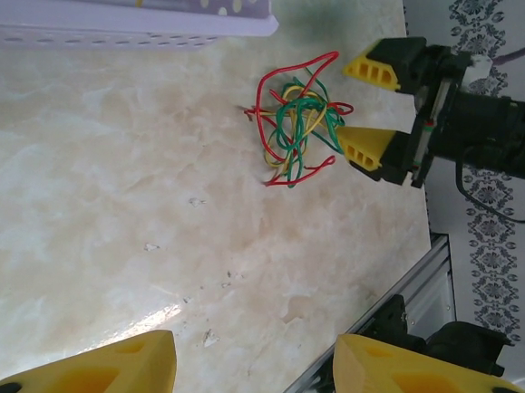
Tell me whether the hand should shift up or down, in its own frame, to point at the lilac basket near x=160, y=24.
up

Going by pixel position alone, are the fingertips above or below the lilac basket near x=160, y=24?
below

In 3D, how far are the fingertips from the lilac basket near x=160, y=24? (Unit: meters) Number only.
0.159

